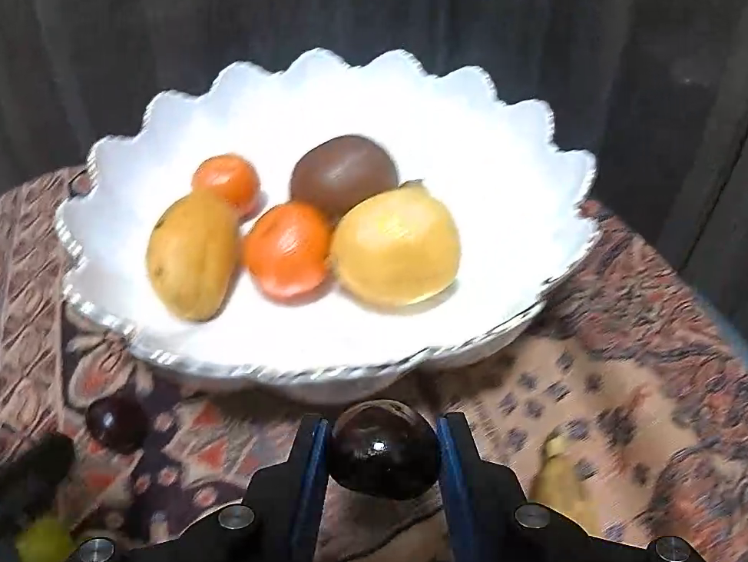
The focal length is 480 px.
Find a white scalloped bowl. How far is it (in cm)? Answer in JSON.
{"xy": [297, 111], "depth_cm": 32.5}
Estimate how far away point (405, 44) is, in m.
0.504
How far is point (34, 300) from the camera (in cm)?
25.0
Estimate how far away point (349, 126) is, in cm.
32.7
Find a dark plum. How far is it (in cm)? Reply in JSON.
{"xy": [382, 461], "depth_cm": 10.2}
